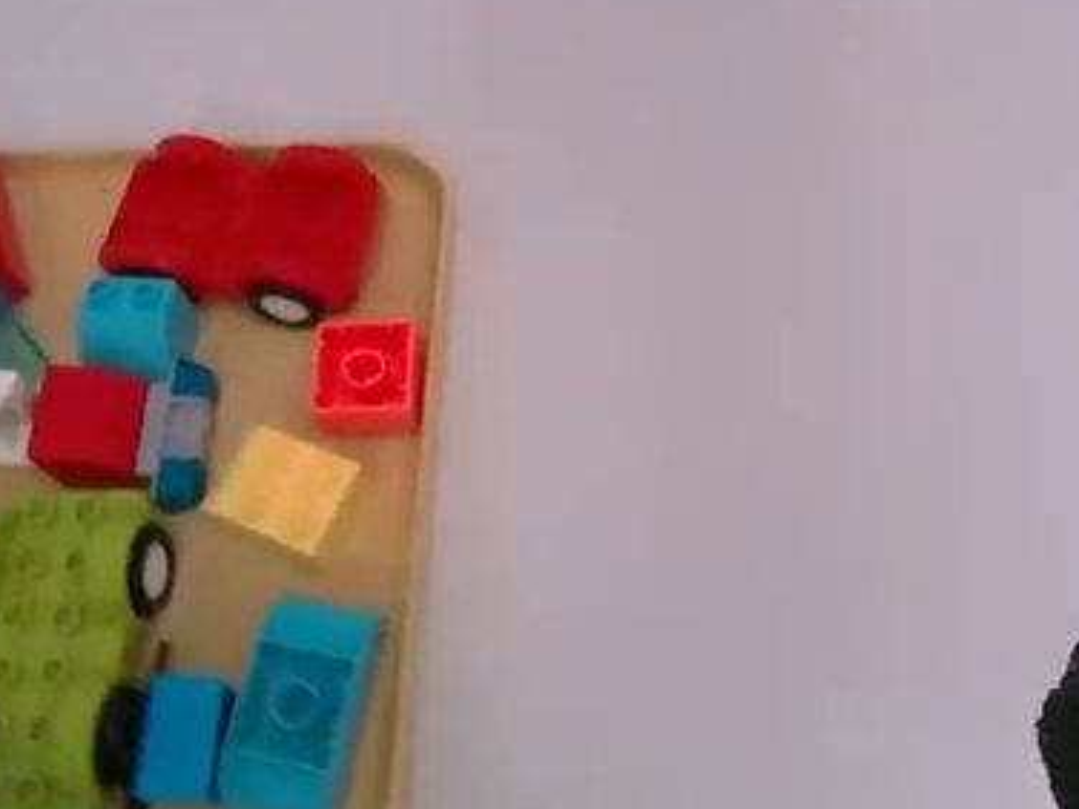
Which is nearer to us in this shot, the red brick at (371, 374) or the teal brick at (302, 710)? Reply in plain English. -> Weighing the red brick at (371, 374) against the teal brick at (302, 710) for camera distance, the nearer is the teal brick.
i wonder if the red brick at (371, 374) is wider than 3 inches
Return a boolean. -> false
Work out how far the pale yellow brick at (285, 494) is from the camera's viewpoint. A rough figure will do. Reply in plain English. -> The photo places the pale yellow brick at (285, 494) at a depth of 14 inches.
